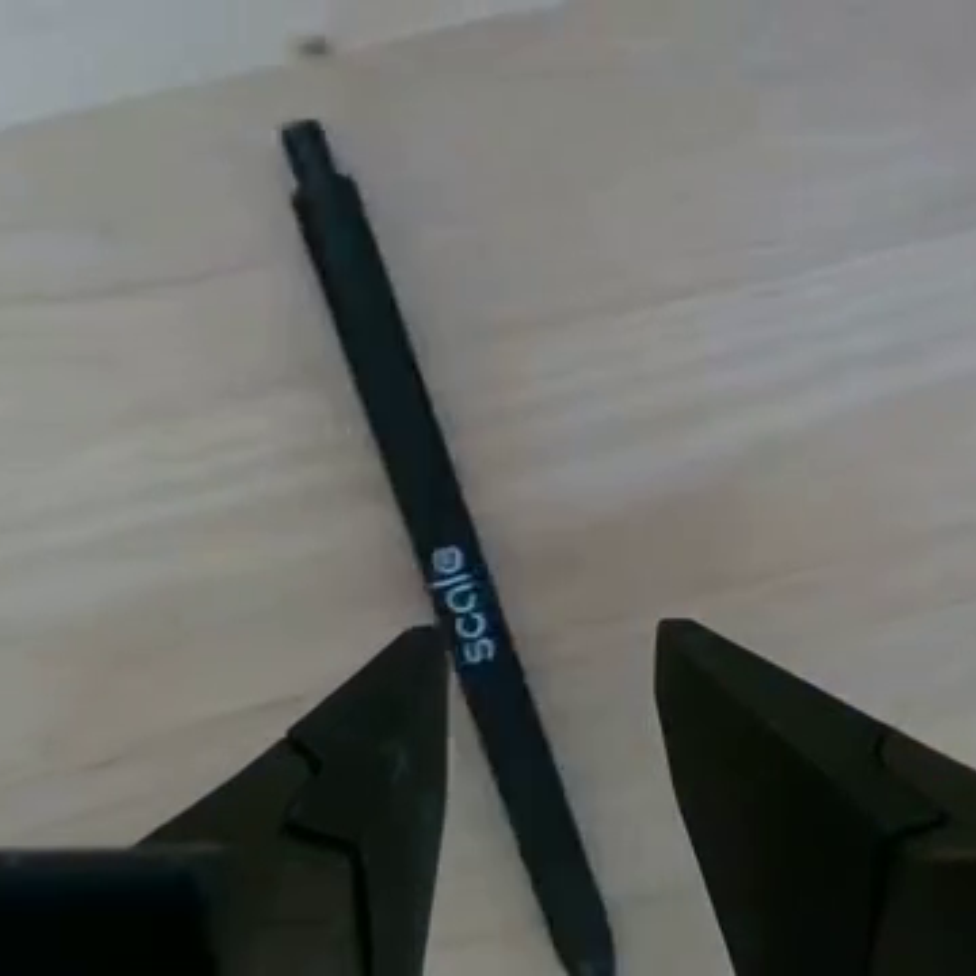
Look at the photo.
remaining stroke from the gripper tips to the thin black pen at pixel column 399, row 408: 33 millimeters
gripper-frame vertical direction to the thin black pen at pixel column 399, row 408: Up
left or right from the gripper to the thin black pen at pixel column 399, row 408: Left
